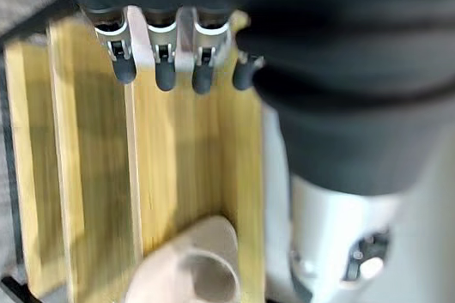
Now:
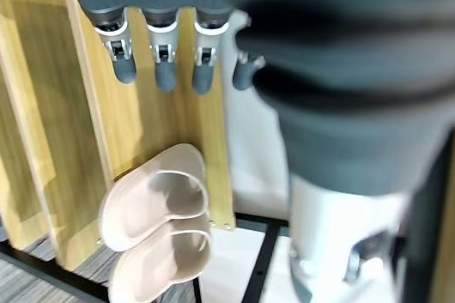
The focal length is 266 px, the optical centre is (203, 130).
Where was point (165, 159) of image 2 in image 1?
[197, 235]
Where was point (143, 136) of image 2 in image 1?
[177, 208]
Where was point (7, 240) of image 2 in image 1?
[26, 285]
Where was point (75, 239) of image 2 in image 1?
[91, 301]
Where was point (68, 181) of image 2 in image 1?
[94, 237]
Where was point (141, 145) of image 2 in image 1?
[174, 218]
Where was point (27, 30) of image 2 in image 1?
[83, 92]
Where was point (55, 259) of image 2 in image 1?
out of view
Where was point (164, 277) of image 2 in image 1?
out of view
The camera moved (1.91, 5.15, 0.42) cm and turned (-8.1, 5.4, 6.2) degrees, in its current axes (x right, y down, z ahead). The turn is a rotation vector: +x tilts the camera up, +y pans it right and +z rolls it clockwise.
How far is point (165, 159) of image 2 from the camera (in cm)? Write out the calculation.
Same point in image 1: (197, 235)
Lens distortion: small
With the camera's turn undone = (197, 235) rotated by (8.1, -5.4, -6.2) degrees = (182, 195)
Shift in y = 195 − 159 = 36 px
Pixels from centre = 195 − 130 = 65 px
Depth = (focal length × move down − pixels from centre × move ahead) ÷ shift = (266 × 5.15 − 65 × 0.42) ÷ 36 = (1369.9 − 27.3) ÷ 36 = 1342.6 ÷ 36 = 37.3 cm
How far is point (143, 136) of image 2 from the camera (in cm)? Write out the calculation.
Same point in image 1: (177, 208)
Lens distortion: small
With the camera's turn undone = (177, 208) rotated by (8.1, -5.4, -6.2) degrees = (159, 173)
Shift in y = 173 − 136 = 37 px
Pixels from centre = 173 − 130 = 43 px
Depth = (focal length × move down − pixels from centre × move ahead) ÷ shift = (266 × 5.15 − 43 × 0.42) ÷ 37 = (1369.9 − 18.06) ÷ 37 = 1351.84 ÷ 37 = 36.5 cm
